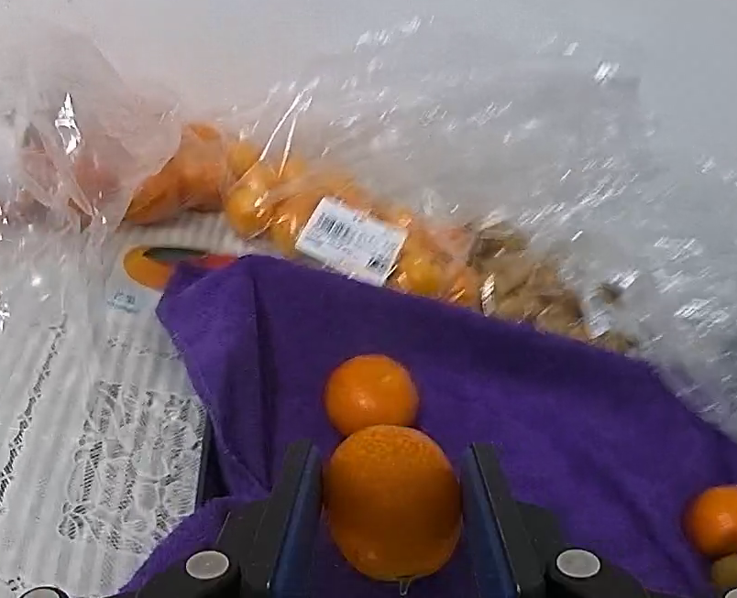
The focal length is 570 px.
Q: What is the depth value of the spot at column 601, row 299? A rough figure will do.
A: About 0.36 meters
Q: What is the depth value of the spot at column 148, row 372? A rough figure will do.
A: About 0.23 meters
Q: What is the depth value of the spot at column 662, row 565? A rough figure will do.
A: About 0.24 meters
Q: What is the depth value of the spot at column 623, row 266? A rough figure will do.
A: About 0.36 meters
